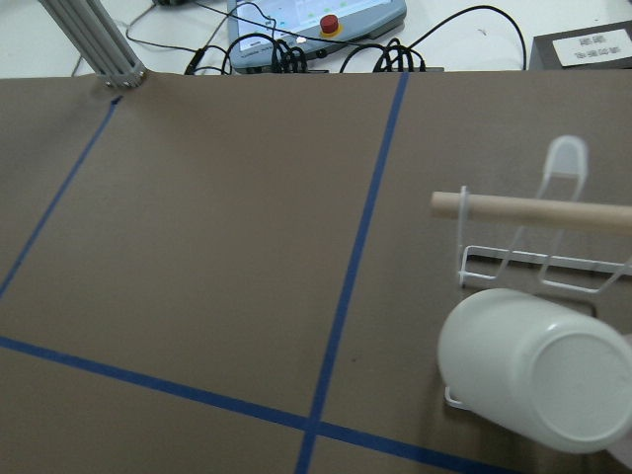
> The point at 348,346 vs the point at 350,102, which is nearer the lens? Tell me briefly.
Closer: the point at 348,346
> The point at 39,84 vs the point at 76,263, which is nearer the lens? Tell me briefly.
Closer: the point at 76,263
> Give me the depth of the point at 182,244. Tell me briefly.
485 millimetres from the camera.
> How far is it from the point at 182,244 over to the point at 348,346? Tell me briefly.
Roughly 215 millimetres in a straight line.
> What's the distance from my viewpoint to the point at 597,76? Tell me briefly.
Around 462 millimetres.
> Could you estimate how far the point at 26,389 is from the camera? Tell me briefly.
It's 440 millimetres away.
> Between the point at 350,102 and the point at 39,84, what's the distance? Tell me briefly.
approx 528 millimetres
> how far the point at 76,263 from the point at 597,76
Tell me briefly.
About 588 millimetres, straight-line.
